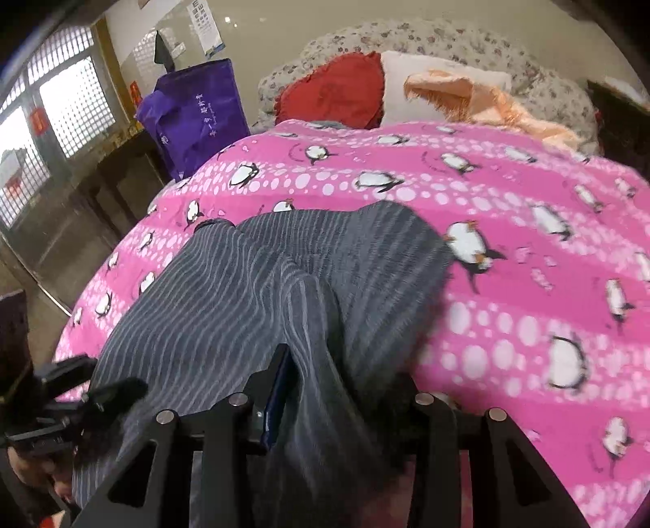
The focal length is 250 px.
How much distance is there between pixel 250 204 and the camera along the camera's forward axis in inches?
11.73

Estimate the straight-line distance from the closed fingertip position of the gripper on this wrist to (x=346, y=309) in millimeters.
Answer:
29

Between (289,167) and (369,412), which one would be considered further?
(289,167)

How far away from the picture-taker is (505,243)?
16.9 cm

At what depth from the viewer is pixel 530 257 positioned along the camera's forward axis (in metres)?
0.158

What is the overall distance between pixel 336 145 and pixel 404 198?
7.46 inches

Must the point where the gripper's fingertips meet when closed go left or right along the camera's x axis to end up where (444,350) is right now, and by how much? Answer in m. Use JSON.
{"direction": "right", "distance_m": 0.083}

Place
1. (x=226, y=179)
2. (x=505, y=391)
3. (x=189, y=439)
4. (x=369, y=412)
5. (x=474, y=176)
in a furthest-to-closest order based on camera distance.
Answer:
(x=226, y=179) > (x=474, y=176) > (x=505, y=391) > (x=369, y=412) > (x=189, y=439)

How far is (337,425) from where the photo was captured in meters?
0.091

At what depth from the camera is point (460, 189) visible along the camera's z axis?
0.692 feet

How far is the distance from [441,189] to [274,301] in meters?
0.189

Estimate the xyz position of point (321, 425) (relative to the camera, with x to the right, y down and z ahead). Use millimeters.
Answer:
(-2, 56, 90)

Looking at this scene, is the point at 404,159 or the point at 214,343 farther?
the point at 404,159

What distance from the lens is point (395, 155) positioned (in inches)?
11.02

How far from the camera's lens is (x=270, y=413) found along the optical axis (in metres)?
0.076

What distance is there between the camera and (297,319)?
12.7 cm

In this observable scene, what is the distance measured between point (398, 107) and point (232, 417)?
76.3cm

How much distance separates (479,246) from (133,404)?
29.8 centimetres

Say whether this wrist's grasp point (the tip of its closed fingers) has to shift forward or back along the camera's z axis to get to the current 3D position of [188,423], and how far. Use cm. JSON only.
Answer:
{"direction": "back", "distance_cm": 6.2}

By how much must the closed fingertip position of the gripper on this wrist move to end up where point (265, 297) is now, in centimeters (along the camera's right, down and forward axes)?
(-4.1, -3.0, 2.9)

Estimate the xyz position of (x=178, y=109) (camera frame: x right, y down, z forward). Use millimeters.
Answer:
(-403, -483, 458)

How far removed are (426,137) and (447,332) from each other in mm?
303

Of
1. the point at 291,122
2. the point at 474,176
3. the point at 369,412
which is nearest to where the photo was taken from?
the point at 369,412

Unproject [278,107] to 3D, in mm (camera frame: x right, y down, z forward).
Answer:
(-177, -648, 723)

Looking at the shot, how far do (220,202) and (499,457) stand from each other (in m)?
0.385

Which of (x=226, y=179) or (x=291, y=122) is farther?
(x=291, y=122)

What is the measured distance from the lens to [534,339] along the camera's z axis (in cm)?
13.8
